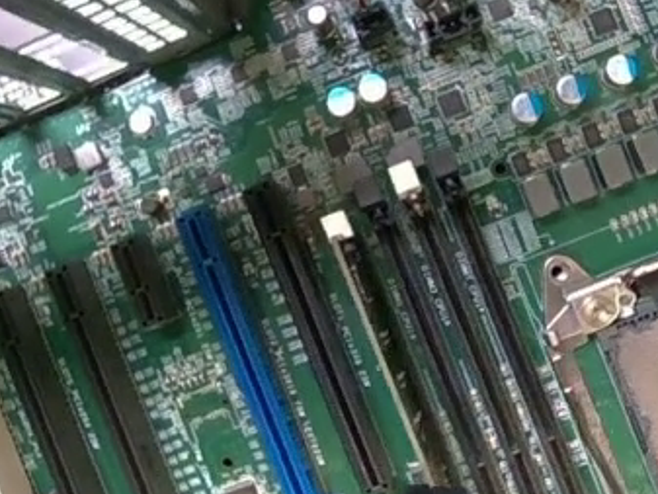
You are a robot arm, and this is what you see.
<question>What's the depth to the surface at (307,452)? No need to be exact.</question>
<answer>221 mm</answer>
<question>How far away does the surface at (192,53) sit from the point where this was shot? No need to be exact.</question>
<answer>221 mm</answer>
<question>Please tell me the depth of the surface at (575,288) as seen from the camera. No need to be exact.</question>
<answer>206 mm</answer>
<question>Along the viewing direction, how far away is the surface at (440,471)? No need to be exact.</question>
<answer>211 mm</answer>
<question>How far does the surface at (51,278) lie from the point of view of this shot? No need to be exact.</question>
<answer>216 mm</answer>
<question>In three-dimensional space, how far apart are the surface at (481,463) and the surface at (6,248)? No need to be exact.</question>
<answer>149 mm</answer>
